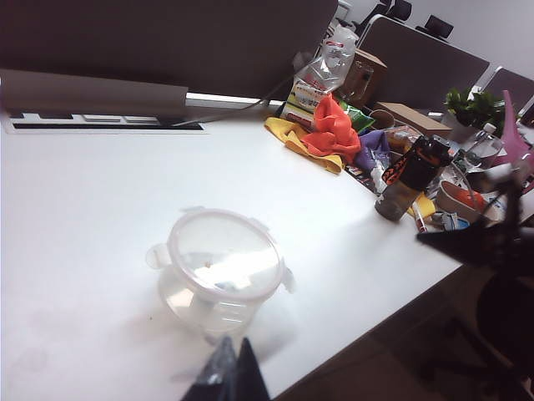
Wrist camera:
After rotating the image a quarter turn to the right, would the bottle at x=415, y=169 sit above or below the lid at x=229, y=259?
below
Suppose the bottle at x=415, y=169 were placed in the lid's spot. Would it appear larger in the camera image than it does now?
yes
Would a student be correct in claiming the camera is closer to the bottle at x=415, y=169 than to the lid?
no
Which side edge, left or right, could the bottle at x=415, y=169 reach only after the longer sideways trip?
left
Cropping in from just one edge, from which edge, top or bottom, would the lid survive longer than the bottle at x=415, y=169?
top
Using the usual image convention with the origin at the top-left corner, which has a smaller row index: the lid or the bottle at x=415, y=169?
the bottle
